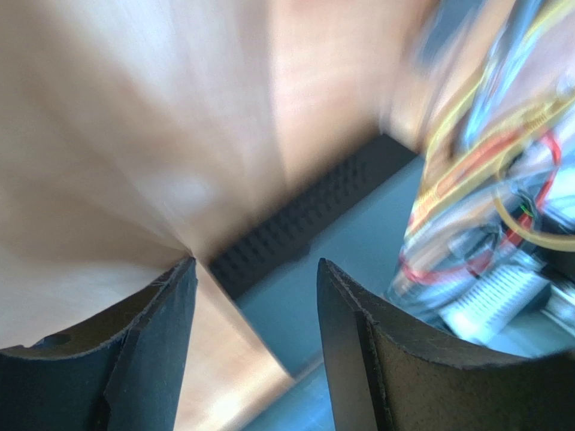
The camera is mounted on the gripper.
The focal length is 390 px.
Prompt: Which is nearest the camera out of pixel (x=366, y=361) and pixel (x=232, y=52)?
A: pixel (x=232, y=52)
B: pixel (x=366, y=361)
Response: B

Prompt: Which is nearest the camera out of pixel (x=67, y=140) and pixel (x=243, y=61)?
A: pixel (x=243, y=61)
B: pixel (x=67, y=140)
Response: B

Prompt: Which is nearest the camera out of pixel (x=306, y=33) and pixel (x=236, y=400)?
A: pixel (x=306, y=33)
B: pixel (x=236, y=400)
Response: A

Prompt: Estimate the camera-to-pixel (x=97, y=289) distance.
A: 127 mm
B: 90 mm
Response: A

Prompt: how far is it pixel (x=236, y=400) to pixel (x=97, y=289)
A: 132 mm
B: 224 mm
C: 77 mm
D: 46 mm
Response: B

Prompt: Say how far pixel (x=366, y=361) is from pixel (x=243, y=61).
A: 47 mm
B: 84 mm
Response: B

